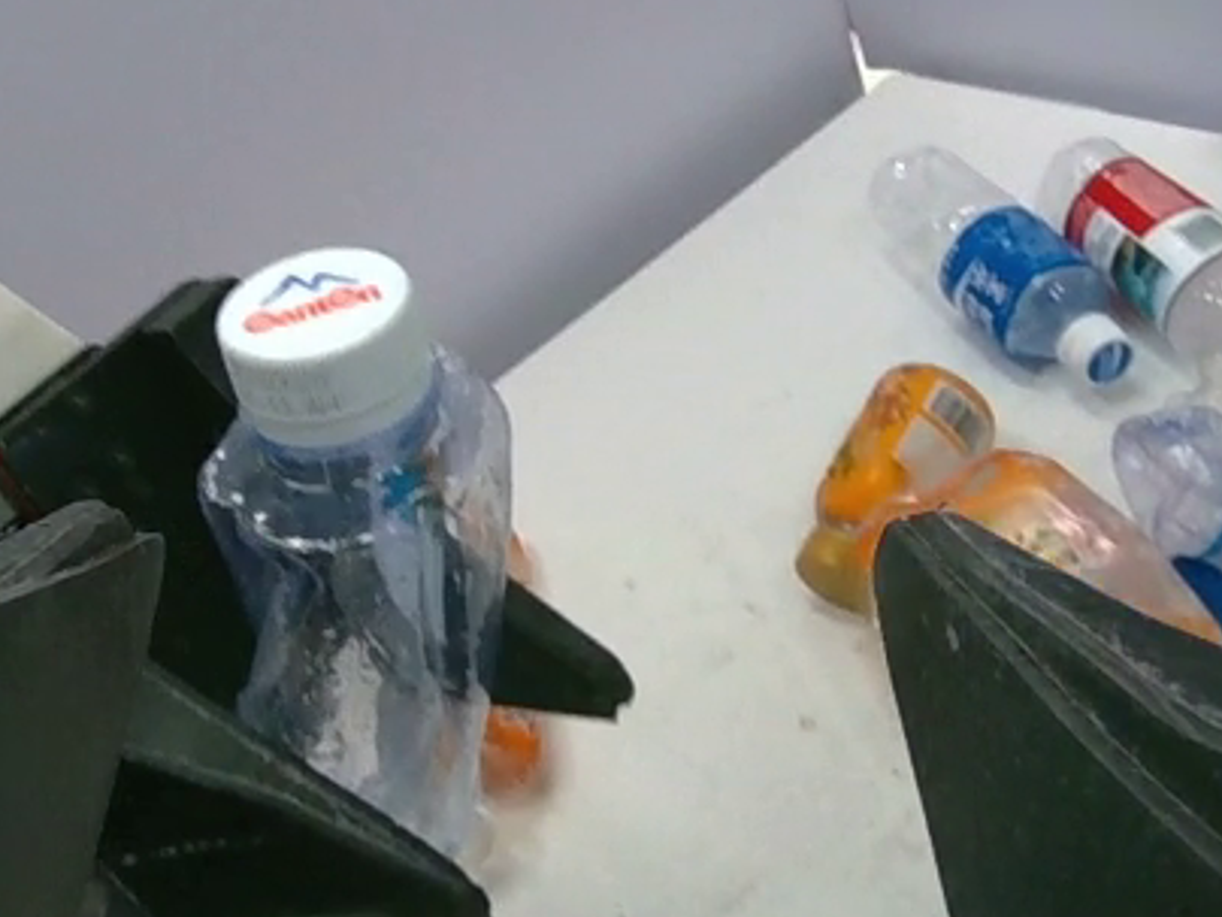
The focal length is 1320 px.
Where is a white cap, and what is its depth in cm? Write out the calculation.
Position in the image: (319, 322)
Endpoints: (231, 382), (418, 314)
Size in the image = √((418 - 231)² + (382 - 314)²) = 199 px
True size ≈ 3.0 cm
Depth = focal length · true size / size in the image = 1320 · 3.0 / 199 = 19.9 cm
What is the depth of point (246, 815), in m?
0.228
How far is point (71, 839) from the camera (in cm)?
12.5
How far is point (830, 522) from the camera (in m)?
0.615
